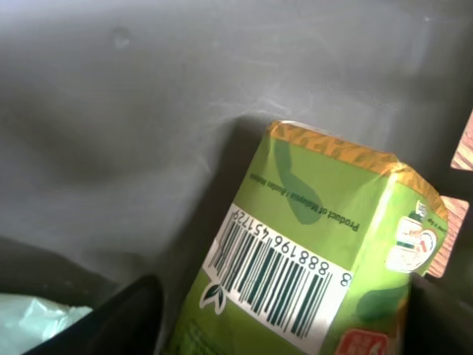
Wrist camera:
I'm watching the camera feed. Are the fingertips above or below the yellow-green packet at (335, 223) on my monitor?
below
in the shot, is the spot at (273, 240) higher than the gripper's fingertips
yes
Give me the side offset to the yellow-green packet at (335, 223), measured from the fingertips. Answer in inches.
right: 0.6
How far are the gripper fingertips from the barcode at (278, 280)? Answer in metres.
0.029
